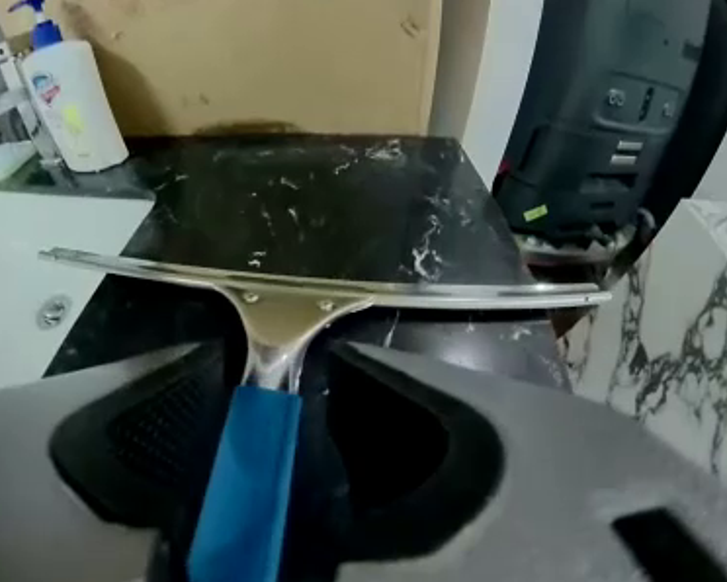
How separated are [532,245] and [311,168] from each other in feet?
2.626

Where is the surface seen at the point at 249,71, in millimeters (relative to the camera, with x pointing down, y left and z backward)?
(-197, 96, -201)

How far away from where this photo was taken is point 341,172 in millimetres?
241

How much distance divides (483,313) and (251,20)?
10.78 inches

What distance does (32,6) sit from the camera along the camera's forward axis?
6.4cm

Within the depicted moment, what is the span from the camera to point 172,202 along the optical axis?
0.202 meters

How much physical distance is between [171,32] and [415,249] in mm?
279

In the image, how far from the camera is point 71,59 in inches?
4.62

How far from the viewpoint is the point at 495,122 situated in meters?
0.477

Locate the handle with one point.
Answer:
(249, 489)

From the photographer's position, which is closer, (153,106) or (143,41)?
(143,41)

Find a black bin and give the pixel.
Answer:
(643,79)

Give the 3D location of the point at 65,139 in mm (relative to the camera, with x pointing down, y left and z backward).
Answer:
(-136, 299, -169)

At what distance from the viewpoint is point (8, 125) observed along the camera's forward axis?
0.547 feet

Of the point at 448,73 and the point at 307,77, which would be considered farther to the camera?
the point at 448,73

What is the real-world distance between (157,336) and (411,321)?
0.140 m

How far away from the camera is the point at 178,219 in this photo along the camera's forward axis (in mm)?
193

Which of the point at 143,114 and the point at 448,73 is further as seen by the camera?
the point at 448,73

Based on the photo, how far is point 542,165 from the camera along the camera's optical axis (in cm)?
64.3
